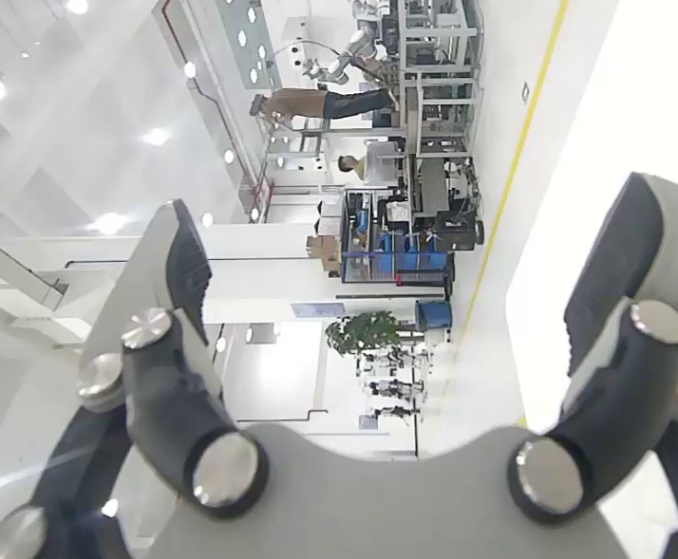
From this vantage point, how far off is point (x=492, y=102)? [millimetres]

Estimated at 3364 millimetres.

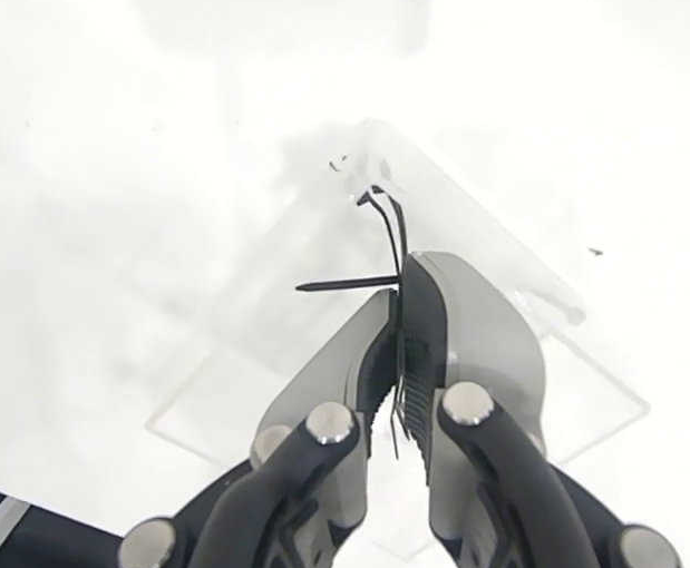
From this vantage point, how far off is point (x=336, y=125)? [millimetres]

Estimated at 132 millimetres.

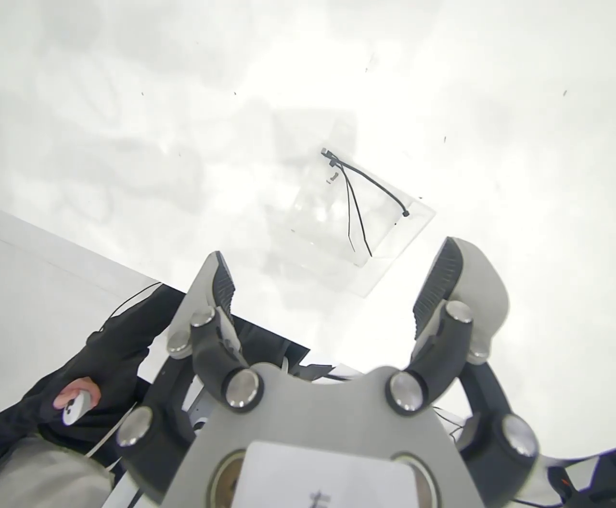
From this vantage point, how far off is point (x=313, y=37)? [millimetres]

Estimated at 150 millimetres.

